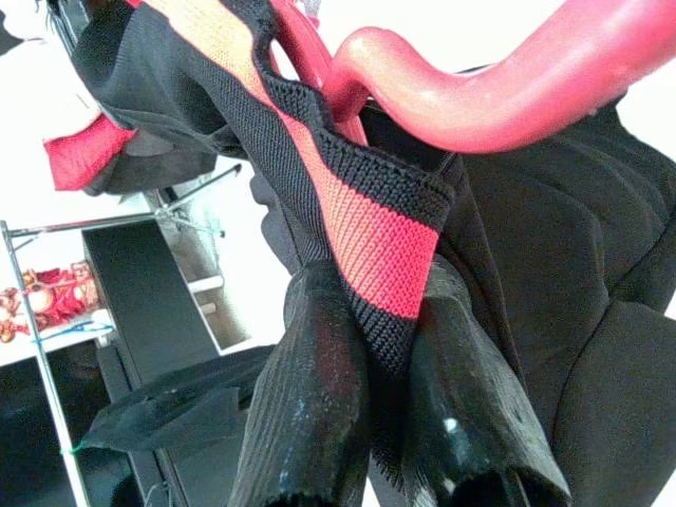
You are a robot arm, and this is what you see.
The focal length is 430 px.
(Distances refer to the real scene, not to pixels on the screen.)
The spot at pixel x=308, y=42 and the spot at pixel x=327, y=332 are 54 millimeters apart.
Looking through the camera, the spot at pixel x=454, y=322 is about 64 millimeters away.
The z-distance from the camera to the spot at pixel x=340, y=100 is 72 millimeters.
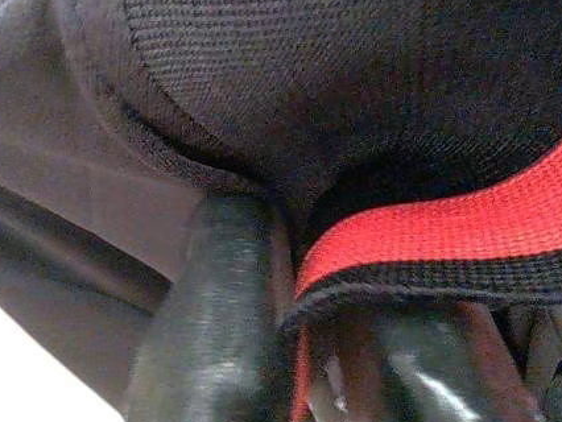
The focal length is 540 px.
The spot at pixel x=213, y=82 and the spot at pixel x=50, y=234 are 91 millimeters apart.
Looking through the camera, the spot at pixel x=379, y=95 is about 65 millimeters away.
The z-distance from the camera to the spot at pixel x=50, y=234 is 137 millimeters.
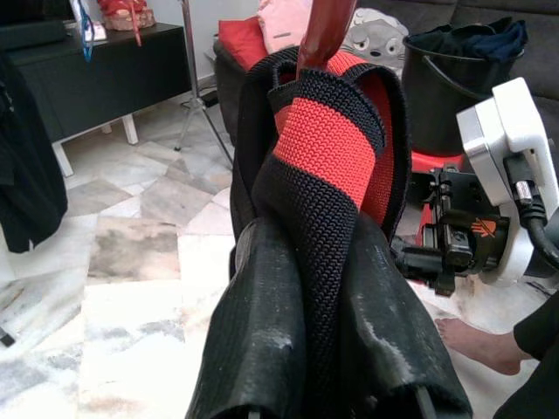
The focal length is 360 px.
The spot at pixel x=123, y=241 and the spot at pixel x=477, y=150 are 1309 millimeters apart.
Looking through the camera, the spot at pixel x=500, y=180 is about 172 millimeters away.
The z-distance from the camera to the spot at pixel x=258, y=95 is 103 millimeters.
